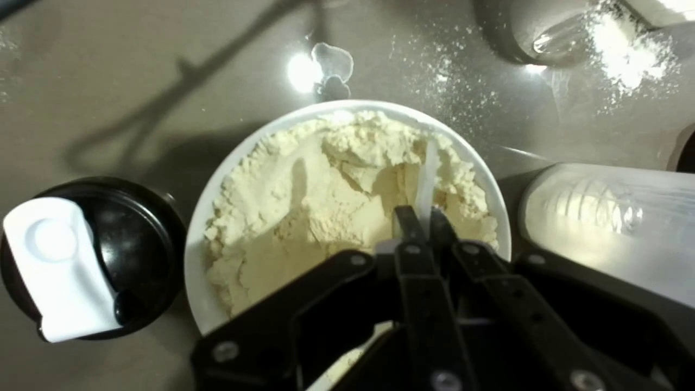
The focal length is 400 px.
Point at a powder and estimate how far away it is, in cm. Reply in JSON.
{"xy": [315, 190], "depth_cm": 21.3}
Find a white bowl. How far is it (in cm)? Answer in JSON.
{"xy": [210, 315], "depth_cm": 19.0}
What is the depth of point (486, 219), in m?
0.206
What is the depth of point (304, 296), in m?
0.103
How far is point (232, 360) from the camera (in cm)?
8.2
